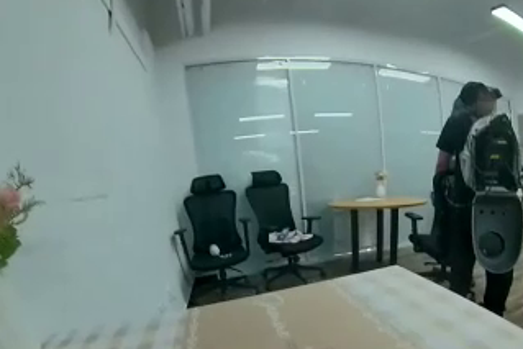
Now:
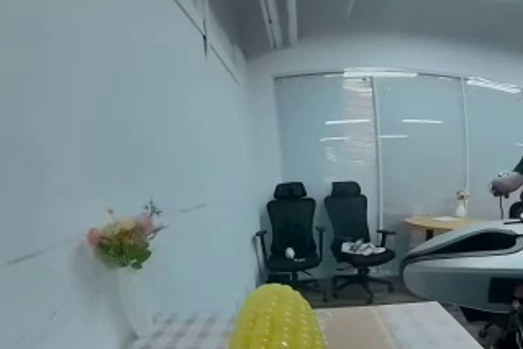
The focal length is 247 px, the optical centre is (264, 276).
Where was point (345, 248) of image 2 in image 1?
[272, 238]
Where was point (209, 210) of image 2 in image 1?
[113, 202]
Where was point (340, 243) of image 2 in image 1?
[266, 233]
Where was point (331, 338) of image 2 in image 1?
[289, 326]
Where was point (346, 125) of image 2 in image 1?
[260, 121]
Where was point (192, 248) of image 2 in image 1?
[94, 247]
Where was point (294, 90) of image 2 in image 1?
[206, 79]
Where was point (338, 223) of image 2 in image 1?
[262, 213]
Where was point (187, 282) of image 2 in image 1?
[92, 290]
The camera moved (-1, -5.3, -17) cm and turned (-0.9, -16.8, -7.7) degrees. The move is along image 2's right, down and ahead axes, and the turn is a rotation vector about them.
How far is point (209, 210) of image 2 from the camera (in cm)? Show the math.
Match in image 1: (113, 202)
Lens distortion: too large to triangulate
Depth by eye ≈ 125.3 cm
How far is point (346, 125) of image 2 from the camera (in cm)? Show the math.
Match in image 1: (260, 121)
Lens distortion: too large to triangulate
Depth by eye ≈ 217.8 cm
